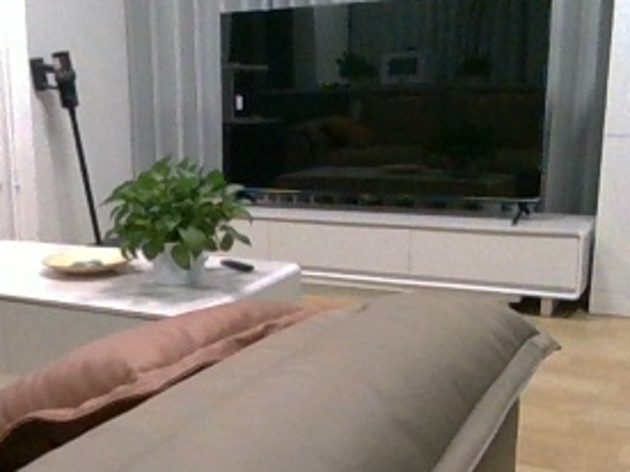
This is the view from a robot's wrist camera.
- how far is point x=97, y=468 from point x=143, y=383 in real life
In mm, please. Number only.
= 345
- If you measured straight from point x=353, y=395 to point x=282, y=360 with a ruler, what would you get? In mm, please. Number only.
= 122
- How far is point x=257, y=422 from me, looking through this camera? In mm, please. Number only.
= 722
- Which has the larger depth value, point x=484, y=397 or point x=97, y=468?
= point x=484, y=397
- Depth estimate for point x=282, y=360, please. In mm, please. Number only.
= 906
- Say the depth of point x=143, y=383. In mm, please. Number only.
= 1017
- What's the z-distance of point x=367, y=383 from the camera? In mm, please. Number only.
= 831
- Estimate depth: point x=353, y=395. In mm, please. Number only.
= 805
